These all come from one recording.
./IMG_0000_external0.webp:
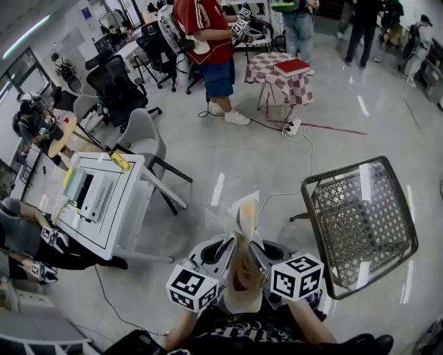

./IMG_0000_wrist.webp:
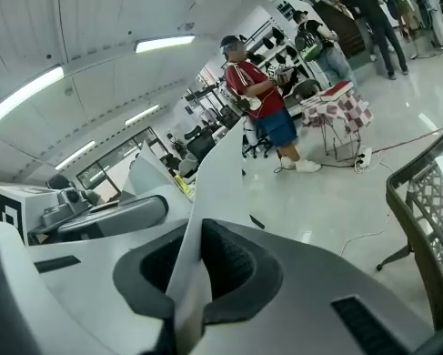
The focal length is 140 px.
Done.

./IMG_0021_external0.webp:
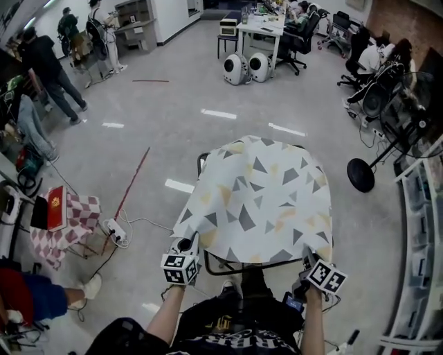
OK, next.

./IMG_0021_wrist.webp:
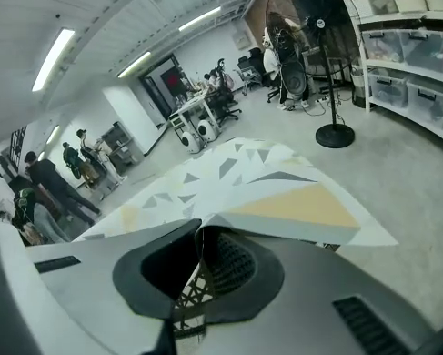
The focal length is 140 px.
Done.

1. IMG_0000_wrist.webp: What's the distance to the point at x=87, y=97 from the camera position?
About 1.51 metres
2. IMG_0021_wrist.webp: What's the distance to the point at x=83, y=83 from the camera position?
About 2.04 metres
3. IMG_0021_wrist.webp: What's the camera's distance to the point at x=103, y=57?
About 1.74 metres
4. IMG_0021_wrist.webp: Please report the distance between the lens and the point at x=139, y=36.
About 1.90 metres
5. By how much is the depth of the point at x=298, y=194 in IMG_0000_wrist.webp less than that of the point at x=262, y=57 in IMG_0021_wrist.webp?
0.87 metres
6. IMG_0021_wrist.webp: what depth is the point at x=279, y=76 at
About 2.10 metres
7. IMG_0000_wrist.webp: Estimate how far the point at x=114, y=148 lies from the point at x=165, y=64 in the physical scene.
About 3.29 metres
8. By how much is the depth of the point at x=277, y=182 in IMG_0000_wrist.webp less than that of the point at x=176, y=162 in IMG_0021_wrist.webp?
0.74 metres
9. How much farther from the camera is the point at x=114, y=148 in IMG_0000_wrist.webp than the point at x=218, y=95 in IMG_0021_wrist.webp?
1.27 metres
